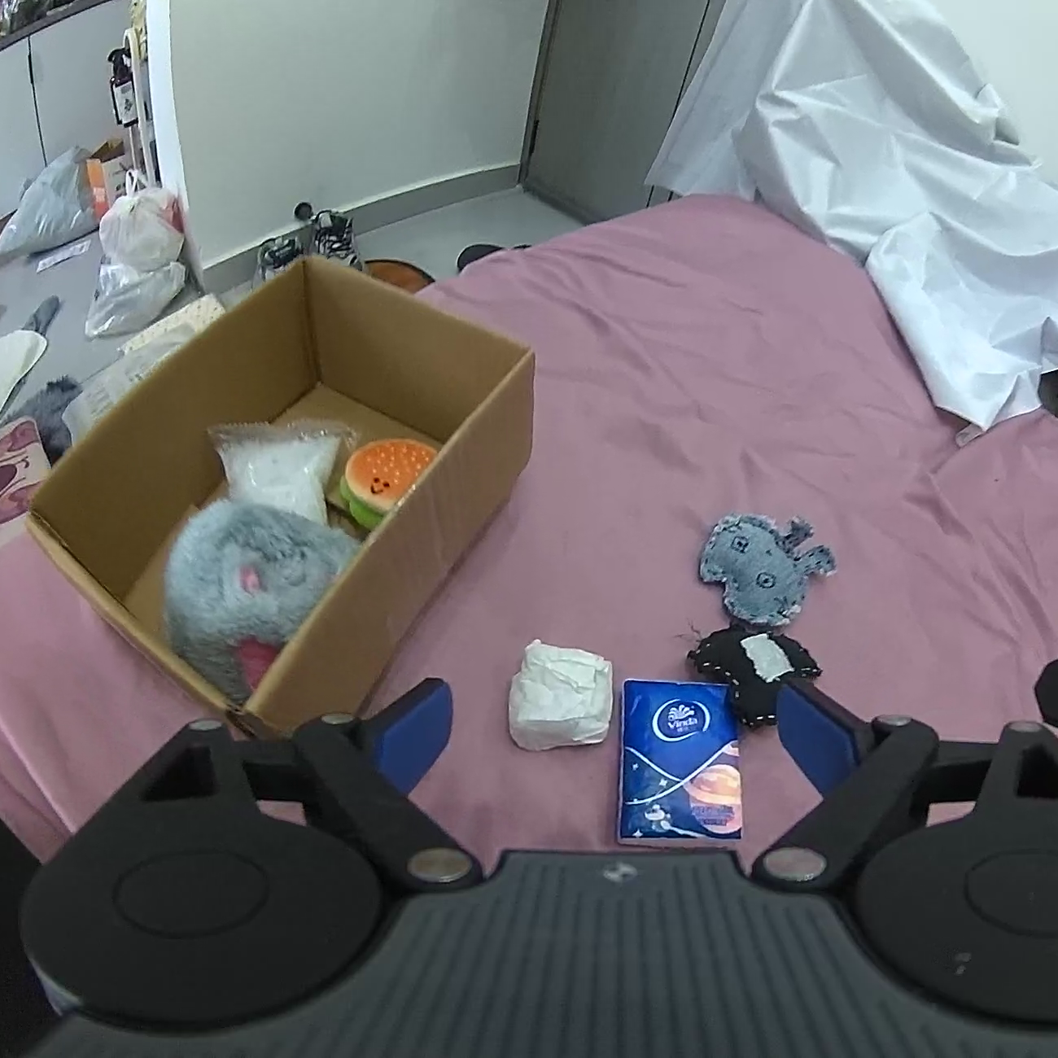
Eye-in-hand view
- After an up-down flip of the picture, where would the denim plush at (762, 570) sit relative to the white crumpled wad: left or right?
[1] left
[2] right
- 2
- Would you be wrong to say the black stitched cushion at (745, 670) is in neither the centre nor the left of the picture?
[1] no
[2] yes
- 1
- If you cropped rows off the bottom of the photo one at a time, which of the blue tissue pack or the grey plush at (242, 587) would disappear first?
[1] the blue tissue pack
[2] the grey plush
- 1
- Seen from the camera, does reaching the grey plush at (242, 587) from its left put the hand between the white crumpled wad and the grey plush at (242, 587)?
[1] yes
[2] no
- 2
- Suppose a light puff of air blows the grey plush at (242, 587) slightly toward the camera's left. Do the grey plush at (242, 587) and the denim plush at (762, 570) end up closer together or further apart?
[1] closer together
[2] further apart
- 2
